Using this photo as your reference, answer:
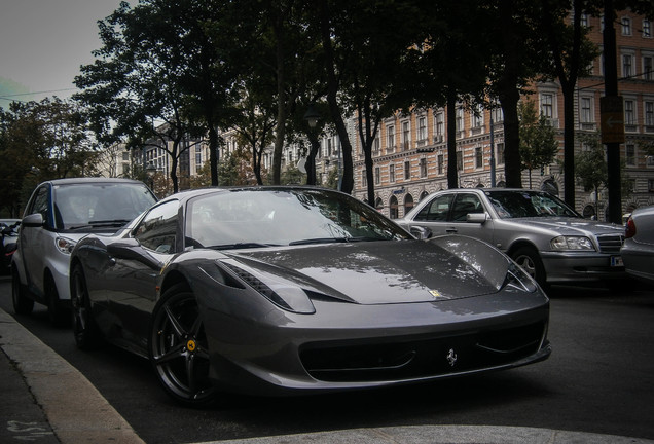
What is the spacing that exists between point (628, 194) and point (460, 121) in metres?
15.4

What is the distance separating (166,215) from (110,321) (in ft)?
3.19

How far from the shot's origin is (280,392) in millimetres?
3609

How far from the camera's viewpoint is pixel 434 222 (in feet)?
40.1

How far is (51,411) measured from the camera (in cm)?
404

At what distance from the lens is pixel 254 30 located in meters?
23.4

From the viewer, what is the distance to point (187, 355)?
4.16 meters

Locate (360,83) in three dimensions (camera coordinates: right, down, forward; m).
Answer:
(1.29, -5.35, 29.73)

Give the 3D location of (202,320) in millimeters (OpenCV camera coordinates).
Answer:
(-650, 511, 3996)

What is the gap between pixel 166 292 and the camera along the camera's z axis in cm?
440

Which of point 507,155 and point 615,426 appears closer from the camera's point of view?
point 615,426

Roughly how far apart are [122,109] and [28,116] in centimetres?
1877

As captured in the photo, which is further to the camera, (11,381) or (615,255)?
(615,255)

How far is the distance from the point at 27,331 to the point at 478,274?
4.81 metres

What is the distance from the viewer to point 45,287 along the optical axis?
845 cm

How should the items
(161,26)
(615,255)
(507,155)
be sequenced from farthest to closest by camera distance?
(161,26), (507,155), (615,255)

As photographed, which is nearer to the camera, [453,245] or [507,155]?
[453,245]

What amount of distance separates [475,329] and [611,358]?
88.5 inches

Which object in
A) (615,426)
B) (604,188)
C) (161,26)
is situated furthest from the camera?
(604,188)

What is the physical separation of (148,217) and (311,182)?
79.8ft

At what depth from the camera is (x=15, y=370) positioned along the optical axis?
527cm

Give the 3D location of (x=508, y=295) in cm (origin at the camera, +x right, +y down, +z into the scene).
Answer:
(98, 40, 415)

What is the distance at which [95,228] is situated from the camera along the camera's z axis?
8.96 meters
